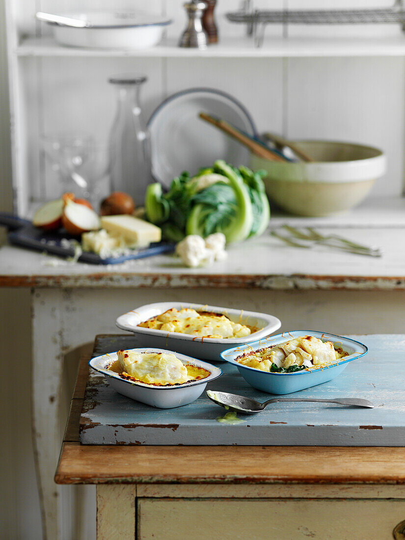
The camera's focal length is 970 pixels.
Input: farther from camera: the green leafy vegetable at <211, 204> or the blue enamel baking dish at <297, 376>?
(A) the blue enamel baking dish
(B) the green leafy vegetable
Output: B
Input: From the camera's point of view, which is nearer: the large mixing bowl at <323, 177> or the metal spoon at <257, 406>?
(A) the large mixing bowl
(B) the metal spoon
Output: B
Input: I'd like to know the distance between the green leafy vegetable at <211, 204> and the blue enamel baking dish at <297, 376>.
(A) 0.66 meters
(B) 1.30 meters
Output: A
Input: Looking at this photo, what's the depth of the spot at pixel <98, 241>?
(A) 0.91 meters
(B) 1.74 meters
(C) 3.34 meters
(D) 0.47 meters
Output: B
Input: Can you tell how far the glass carafe at <130, 140> is from the camera?
(A) 8.10 meters
(B) 4.03 meters
(C) 2.01 meters
(D) 16.28 meters
Output: C
